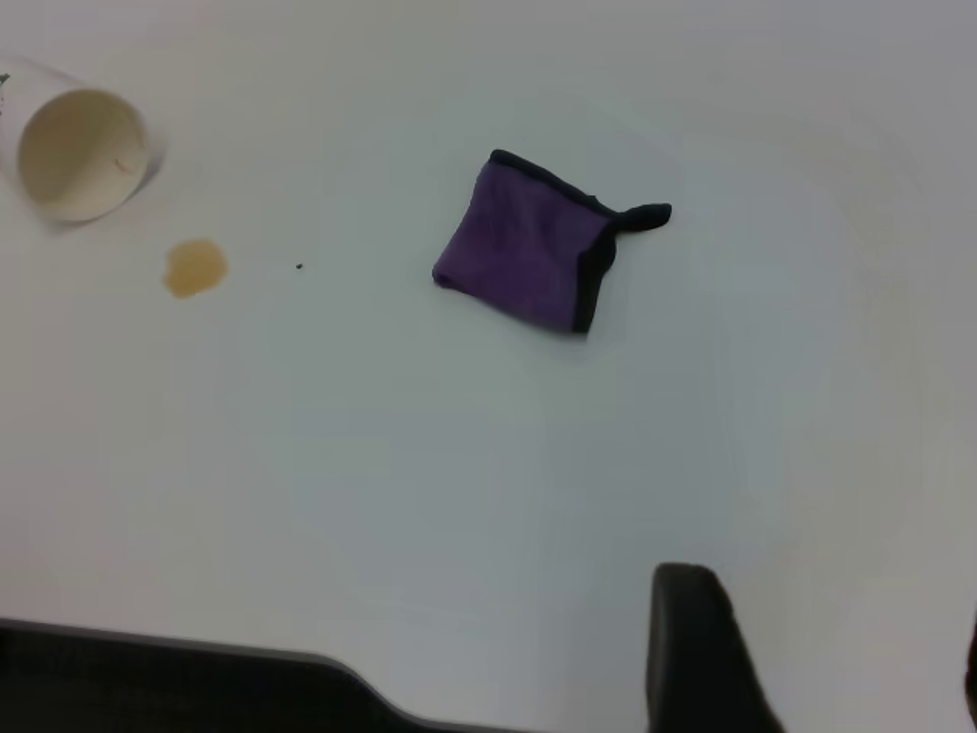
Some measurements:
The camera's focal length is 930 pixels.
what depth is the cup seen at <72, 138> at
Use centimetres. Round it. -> Approximately 57 centimetres.
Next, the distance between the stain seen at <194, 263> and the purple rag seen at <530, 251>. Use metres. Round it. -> Approximately 0.22 metres.
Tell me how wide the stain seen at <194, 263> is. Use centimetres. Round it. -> Approximately 4 centimetres.
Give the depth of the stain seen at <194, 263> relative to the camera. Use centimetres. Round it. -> Approximately 60 centimetres.
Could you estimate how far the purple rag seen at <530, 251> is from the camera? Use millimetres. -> Approximately 596 millimetres.
